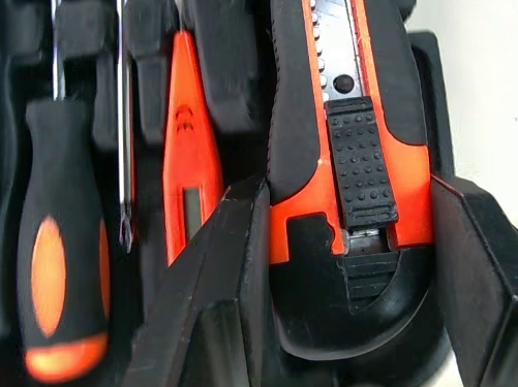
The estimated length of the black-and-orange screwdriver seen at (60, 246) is 9.1 centimeters.
